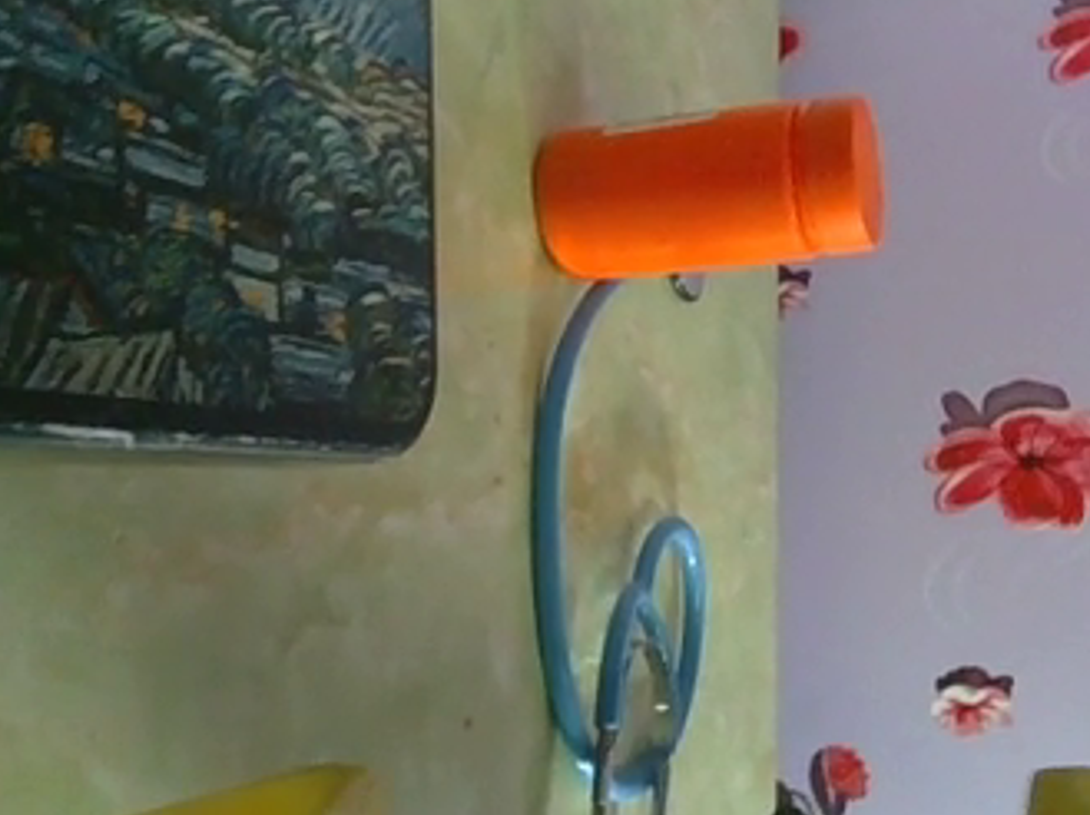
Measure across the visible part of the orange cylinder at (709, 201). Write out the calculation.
True size: about 4.8 cm
Edges: (701, 117), (716, 266)
Size in the image = sqrt((716 - 701)^2 + (266 - 117)^2) = 150 px
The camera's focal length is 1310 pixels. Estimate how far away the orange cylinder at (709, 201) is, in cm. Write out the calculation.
Depth = focal length * true size / size in the image = 1310 * 4.8 / 150 = 41.9 cm
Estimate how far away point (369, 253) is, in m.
0.175
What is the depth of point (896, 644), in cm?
74.4
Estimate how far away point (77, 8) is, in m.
0.127
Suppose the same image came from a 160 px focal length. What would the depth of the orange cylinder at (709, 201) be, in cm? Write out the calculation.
Depth = focal length * true size / size in the image = 160 * 4.8 / 150 = 5.1 cm
